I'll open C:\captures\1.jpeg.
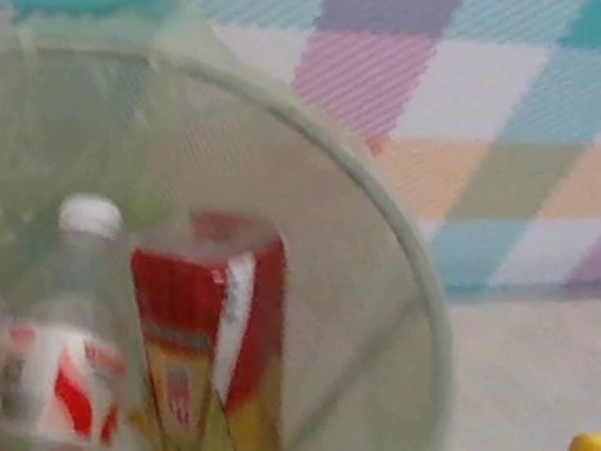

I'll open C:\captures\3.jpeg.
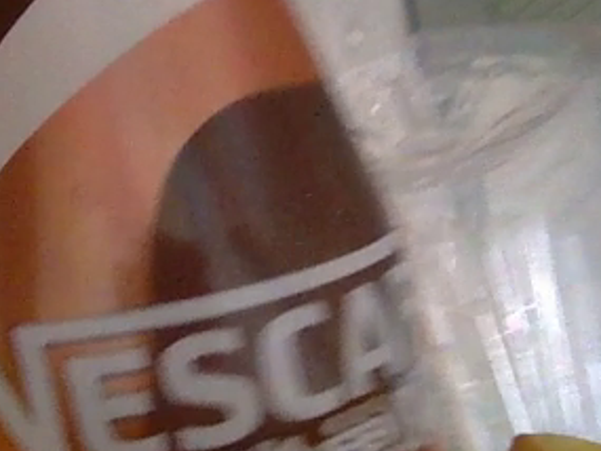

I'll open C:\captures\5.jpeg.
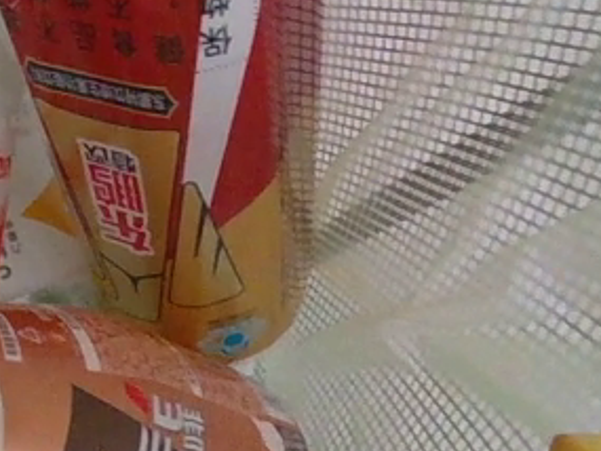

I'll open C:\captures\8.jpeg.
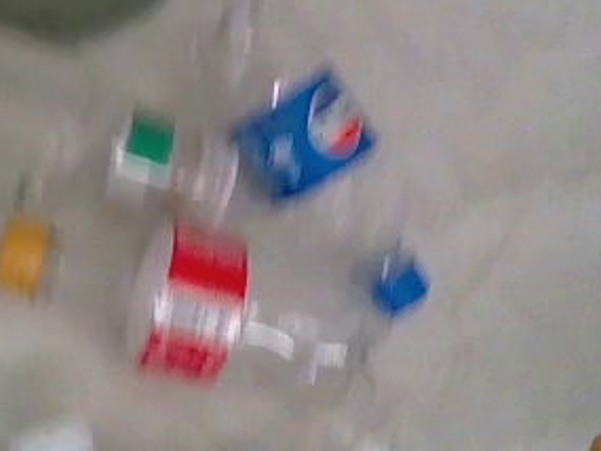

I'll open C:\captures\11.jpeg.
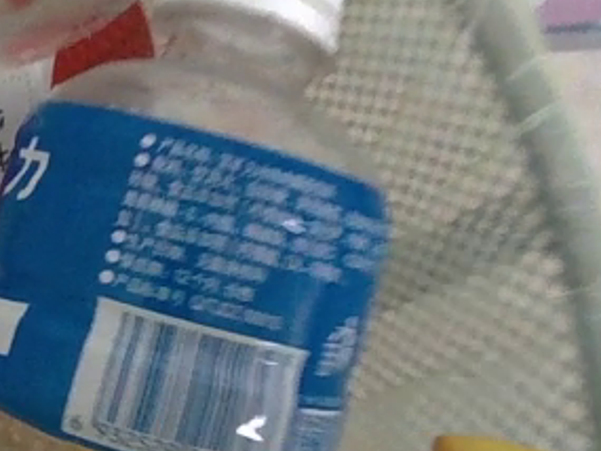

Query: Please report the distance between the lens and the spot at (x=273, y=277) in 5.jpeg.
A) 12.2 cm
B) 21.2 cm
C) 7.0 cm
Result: B) 21.2 cm
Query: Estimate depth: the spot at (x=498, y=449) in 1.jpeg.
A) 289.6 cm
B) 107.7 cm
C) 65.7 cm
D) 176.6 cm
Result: C) 65.7 cm
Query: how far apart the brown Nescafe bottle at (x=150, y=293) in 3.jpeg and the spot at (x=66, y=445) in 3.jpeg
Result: 1.5 cm
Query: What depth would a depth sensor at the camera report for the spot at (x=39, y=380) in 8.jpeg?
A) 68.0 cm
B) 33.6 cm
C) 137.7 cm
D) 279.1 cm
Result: B) 33.6 cm
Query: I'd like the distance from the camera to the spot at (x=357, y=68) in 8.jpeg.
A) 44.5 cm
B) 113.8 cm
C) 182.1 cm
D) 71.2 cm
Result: A) 44.5 cm
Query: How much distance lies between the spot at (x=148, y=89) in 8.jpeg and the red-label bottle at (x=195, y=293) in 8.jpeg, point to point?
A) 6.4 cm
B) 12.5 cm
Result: B) 12.5 cm
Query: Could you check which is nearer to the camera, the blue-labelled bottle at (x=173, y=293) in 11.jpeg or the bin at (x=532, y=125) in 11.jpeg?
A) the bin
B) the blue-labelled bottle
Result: B) the blue-labelled bottle
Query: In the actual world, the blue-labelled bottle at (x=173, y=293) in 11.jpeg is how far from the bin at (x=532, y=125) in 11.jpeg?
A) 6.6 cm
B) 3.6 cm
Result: A) 6.6 cm
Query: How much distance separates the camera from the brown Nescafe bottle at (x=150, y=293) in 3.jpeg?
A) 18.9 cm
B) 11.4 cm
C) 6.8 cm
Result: C) 6.8 cm
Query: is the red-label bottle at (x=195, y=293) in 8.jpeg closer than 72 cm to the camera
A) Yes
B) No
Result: A) Yes
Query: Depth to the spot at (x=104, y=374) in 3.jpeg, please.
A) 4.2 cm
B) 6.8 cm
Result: B) 6.8 cm
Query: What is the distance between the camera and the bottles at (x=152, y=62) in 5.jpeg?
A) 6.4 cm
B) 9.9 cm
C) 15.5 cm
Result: C) 15.5 cm
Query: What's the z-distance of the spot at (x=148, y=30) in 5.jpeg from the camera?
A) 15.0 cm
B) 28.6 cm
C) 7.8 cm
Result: A) 15.0 cm
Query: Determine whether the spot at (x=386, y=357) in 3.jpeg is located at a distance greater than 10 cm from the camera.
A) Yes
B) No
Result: B) No
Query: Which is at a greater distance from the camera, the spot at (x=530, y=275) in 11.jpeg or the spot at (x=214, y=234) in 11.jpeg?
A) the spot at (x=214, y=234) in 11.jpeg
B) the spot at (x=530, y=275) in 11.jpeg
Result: B) the spot at (x=530, y=275) in 11.jpeg
